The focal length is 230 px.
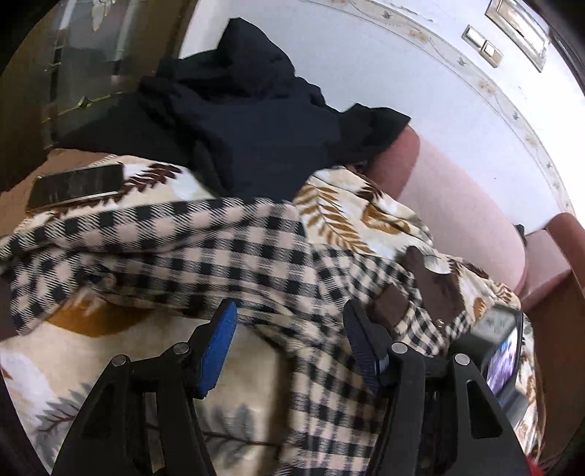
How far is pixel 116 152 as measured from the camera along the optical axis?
266mm

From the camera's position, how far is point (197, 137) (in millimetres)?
270

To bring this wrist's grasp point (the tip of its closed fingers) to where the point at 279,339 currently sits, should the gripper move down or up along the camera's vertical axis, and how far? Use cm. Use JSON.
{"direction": "down", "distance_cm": 3.9}

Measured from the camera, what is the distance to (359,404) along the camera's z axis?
0.569 ft

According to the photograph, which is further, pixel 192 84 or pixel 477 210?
pixel 477 210

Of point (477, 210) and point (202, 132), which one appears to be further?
point (477, 210)

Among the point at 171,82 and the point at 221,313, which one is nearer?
the point at 221,313

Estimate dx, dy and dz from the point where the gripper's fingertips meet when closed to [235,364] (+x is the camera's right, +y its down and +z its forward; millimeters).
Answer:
(-42, 57, 25)

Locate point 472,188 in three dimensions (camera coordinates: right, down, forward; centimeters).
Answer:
(54.1, -17.2, 48.6)

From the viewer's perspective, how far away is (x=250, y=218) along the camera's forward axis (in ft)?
0.641

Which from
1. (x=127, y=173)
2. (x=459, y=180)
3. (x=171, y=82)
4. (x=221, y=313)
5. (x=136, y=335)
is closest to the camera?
(x=221, y=313)

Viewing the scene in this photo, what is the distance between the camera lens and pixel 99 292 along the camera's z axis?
0.142 metres

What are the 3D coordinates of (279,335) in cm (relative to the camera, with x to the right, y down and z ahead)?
(-0.8, 7.0, 16.9)

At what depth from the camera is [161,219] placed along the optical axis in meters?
0.141

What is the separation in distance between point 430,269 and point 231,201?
17.74 inches

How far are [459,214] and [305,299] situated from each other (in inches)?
21.97

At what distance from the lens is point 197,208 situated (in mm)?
158

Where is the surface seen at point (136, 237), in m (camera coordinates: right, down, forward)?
(-0.108, -0.007, 0.133)

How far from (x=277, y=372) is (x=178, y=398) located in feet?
0.403

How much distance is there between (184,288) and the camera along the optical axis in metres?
0.182

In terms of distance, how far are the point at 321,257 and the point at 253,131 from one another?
0.622 feet

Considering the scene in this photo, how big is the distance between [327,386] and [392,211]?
414mm

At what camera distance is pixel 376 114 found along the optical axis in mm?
498

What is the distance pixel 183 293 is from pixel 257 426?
0.393ft

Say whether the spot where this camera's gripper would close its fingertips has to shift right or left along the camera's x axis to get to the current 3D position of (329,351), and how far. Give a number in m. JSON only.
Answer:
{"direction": "right", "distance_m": 0.036}

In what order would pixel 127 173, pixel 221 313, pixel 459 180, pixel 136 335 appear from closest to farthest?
pixel 221 313 < pixel 136 335 < pixel 127 173 < pixel 459 180

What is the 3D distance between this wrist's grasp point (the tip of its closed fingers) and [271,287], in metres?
0.079
